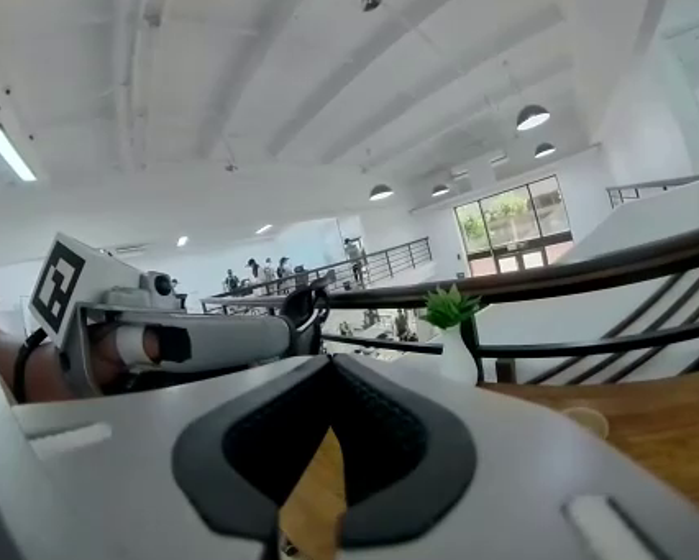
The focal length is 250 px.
farther from camera (pixel column 324, row 135 vs pixel column 445, row 255) ... Pixel column 445, row 255
pixel column 174, row 169 distance from lens ... 3.83 meters
pixel column 278, row 15 depth ... 1.58 meters
